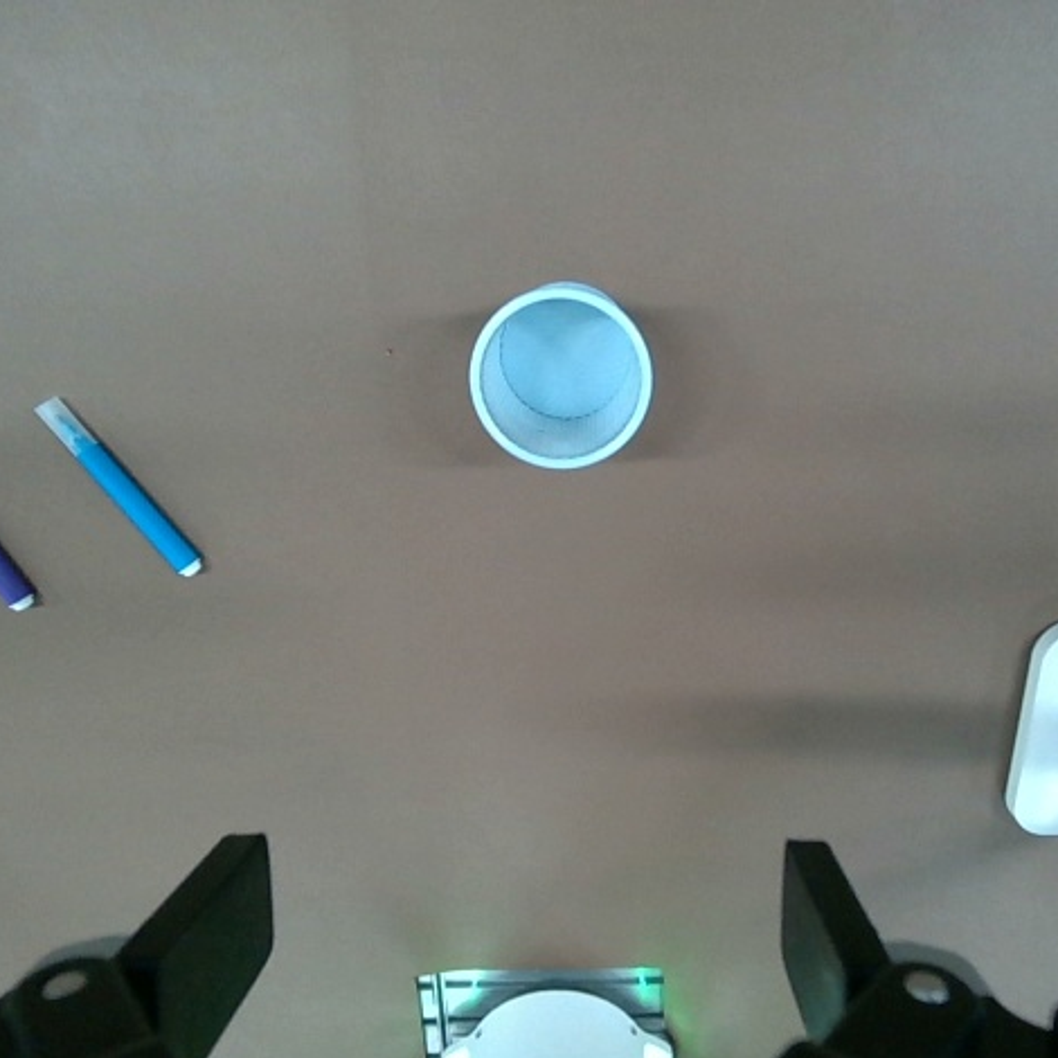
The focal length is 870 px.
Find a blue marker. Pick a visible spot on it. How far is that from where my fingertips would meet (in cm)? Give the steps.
Where the fingertips would meet: at (537, 861), depth ~ 16.4 cm
Blue marker: at (66, 426), depth ~ 52.9 cm
Forward = object depth - fingertip depth = 52.9 - 16.4 = 36.5 cm
Right of the fingertips ~ -31.3 cm
Down from the fingertips ~ -13.2 cm
Straight-line distance = sqrt(forward**2 + right**2 + down**2) = sqrt(36.5**2 + (-31.3)**2 + (-13.2)**2) = 49.9 cm
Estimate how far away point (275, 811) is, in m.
0.633
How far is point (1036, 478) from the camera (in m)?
0.551
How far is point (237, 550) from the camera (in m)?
0.563
